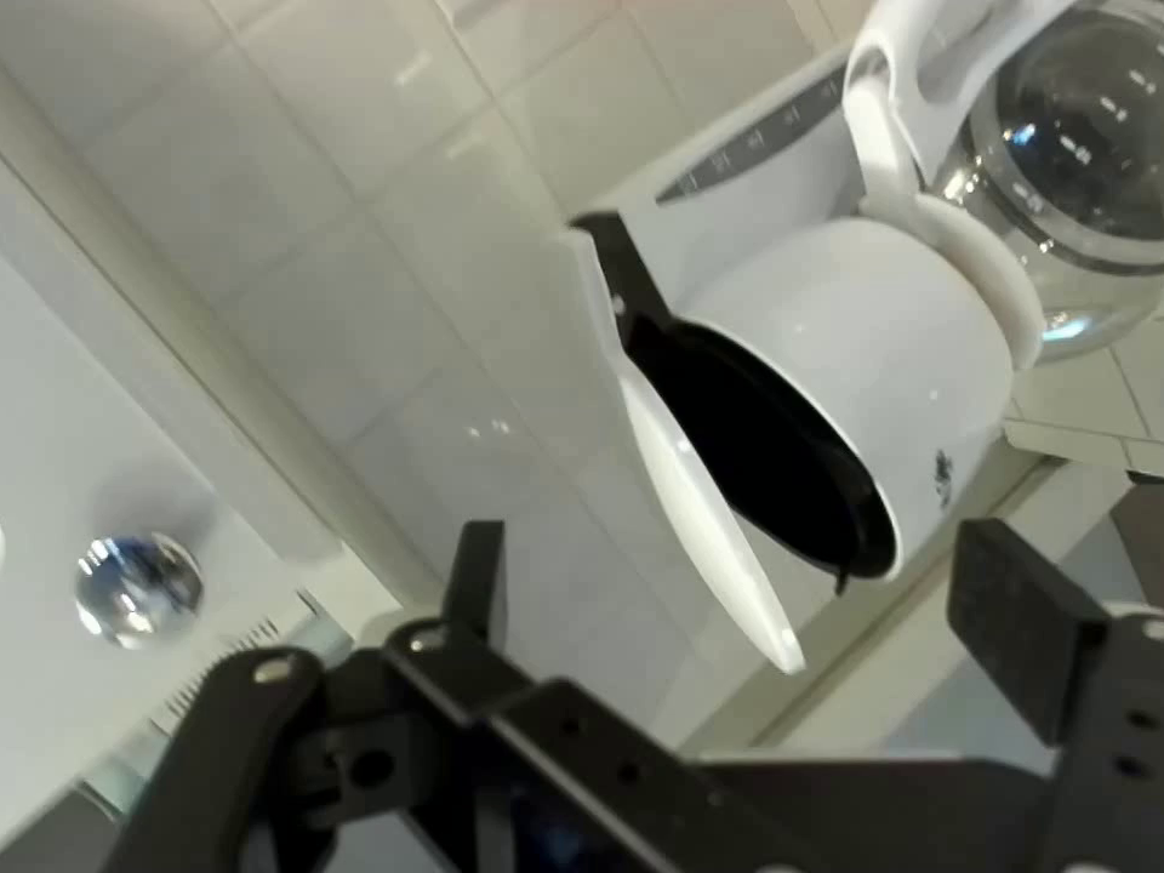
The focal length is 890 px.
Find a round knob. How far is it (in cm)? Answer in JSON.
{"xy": [138, 588], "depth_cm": 23.8}
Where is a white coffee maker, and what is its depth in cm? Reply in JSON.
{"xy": [862, 351], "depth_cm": 32.8}
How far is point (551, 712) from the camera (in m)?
0.095
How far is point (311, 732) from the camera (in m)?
0.108
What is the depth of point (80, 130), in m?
0.499
